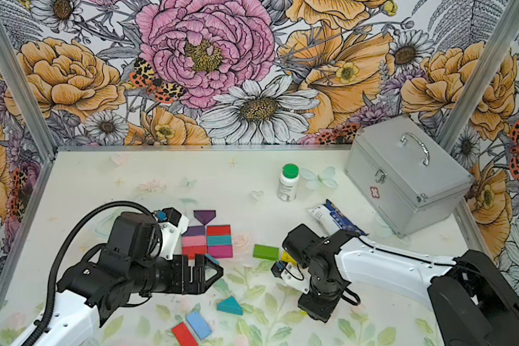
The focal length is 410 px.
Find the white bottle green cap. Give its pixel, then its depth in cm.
(286, 189), 107.7 cm
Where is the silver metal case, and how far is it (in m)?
(388, 163), 0.992 m
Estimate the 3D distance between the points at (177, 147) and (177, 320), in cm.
56.4
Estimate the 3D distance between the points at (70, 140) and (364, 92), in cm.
87.7
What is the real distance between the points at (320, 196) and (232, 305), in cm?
40.5
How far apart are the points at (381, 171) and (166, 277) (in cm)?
60.7
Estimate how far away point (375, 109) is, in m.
1.18
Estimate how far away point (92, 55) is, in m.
1.04
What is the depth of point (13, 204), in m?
1.08
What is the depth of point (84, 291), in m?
0.56
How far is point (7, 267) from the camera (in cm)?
104.5
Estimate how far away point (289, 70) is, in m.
1.08
